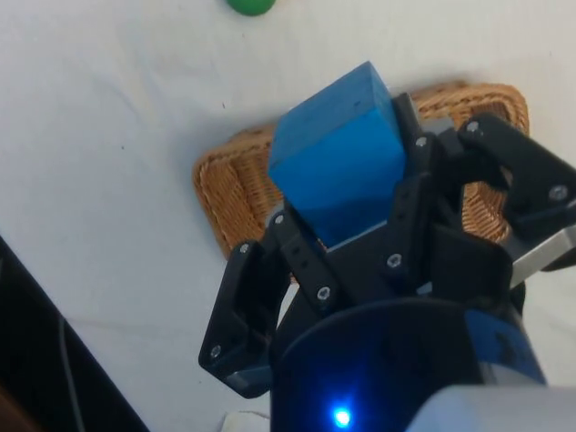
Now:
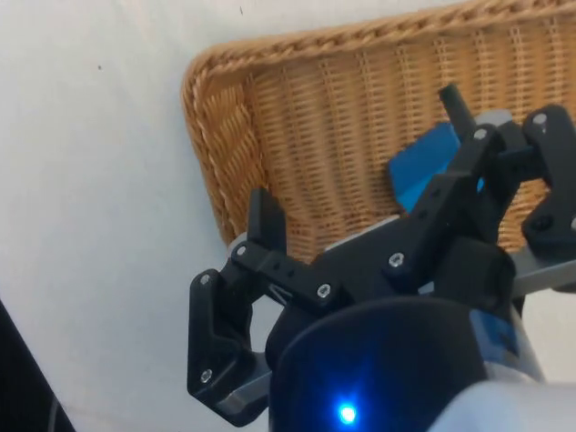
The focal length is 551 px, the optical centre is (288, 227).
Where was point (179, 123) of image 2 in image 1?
[184, 177]
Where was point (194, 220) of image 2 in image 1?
[199, 239]
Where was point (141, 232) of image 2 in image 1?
[161, 250]
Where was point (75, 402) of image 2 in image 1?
[118, 370]
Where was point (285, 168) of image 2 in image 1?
[264, 203]
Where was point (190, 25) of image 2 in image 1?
[187, 116]
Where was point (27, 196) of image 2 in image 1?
[73, 234]
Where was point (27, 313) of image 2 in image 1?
[77, 312]
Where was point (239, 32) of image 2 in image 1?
[223, 117]
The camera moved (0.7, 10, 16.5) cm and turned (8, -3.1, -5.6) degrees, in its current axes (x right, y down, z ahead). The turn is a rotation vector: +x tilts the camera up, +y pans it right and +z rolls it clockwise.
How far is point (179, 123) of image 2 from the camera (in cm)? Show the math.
Same point in image 1: (184, 177)
Lens distortion: small
Corrected for the turn = (184, 177) rotated by (-8, 3.1, 5.6) degrees = (217, 246)
Disparity in y = 246 - 123 = 123 px
Pixels from centre = 246 - 227 = 19 px
Depth = (focal length * move down - pixels from centre * move ahead) / disparity = (551 * 10 - 19 * 16.5) / 123 = (5510 - 313.5) / 123 = 5196.5 / 123 = 42.2 cm
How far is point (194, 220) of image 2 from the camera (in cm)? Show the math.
Same point in image 1: (199, 239)
Lens distortion: small
Corrected for the turn = (199, 239) rotated by (-8, 3.1, 5.6) degrees = (224, 309)
Disparity in y = 309 - 220 = 89 px
Pixels from centre = 309 - 227 = 82 px
Depth = (focal length * move down - pixels from centre * move ahead) / disparity = (551 * 10 - 82 * 16.5) / 89 = (5510 - 1353) / 89 = 4157 / 89 = 46.7 cm
